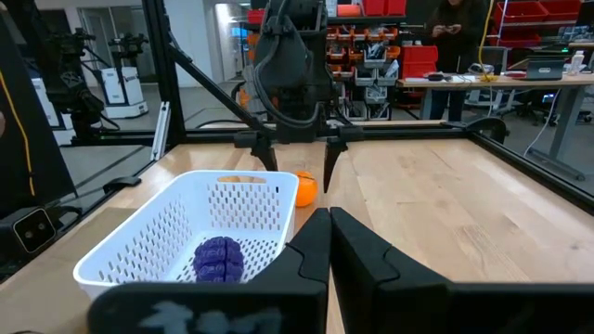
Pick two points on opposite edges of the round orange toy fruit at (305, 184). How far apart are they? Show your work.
Physical span ≈ 5.0 cm
Edge pixels: (305, 171), (307, 205)
Apparent span = √((307 − 305)² + (205 − 171)²) = 34 px
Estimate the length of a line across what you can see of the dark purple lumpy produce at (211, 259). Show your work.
Physical span ≈ 4.6 cm
Edge pixels: (194, 259), (242, 259)
Apparent span = 242 − 194 = 48 px
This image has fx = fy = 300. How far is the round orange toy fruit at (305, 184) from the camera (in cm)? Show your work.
Distance = focal length × physical span ÷ apparent span = 300 × 5.0 ÷ 34 = 44.1 cm
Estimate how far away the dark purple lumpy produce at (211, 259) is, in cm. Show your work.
Distance = focal length × physical span ÷ apparent span = 300 × 4.6 ÷ 48 = 28.8 cm
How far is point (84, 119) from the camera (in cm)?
72.3
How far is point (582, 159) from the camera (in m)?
2.565
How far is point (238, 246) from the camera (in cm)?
30.8
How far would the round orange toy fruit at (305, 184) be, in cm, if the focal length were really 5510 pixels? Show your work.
Distance = focal length × physical span ÷ apparent span = 5510 × 5.0 ÷ 34 = 810.3 cm
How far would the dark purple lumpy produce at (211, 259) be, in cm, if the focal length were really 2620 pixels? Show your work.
Distance = focal length × physical span ÷ apparent span = 2620 × 4.6 ÷ 48 = 251.1 cm
